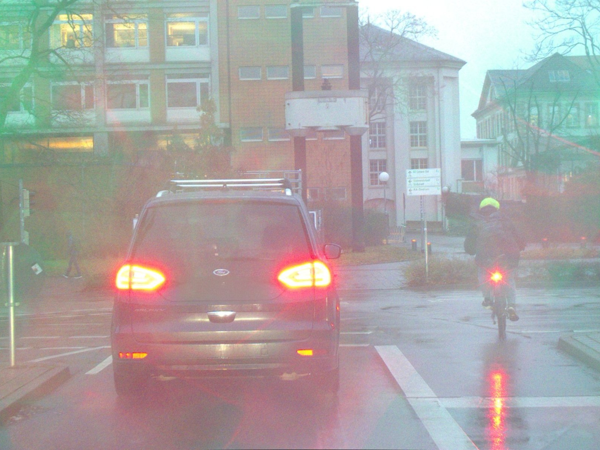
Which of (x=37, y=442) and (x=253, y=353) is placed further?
(x=253, y=353)

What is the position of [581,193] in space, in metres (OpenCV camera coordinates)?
(2.27, -0.25, 10.37)

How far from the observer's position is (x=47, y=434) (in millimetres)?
9437

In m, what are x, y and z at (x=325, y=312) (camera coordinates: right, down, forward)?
(0.19, 0.65, 9.66)

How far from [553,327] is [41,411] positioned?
410 centimetres

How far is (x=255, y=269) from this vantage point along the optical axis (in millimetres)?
9633

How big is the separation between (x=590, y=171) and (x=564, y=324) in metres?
1.25

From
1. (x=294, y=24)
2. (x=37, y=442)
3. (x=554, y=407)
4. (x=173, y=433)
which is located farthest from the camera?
(x=294, y=24)

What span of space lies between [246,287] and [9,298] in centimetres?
251

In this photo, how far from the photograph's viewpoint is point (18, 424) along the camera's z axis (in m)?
9.31

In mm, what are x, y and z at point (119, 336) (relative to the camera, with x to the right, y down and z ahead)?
(-1339, 820, 9554)

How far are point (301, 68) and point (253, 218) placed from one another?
67.1 metres

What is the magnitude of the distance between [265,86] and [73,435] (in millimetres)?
66805

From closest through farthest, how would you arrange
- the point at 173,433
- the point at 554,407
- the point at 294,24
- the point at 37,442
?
the point at 37,442 → the point at 173,433 → the point at 554,407 → the point at 294,24

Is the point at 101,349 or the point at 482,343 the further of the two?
the point at 482,343

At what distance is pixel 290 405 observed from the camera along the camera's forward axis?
9.56 meters

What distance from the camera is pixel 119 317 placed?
9.62 m

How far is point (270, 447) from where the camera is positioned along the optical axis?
372 inches

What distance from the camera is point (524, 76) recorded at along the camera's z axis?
13542 mm

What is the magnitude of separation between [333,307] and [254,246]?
74 cm

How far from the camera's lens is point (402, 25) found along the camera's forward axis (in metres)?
13.6

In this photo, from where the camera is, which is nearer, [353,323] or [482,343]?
[353,323]

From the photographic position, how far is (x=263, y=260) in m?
9.70
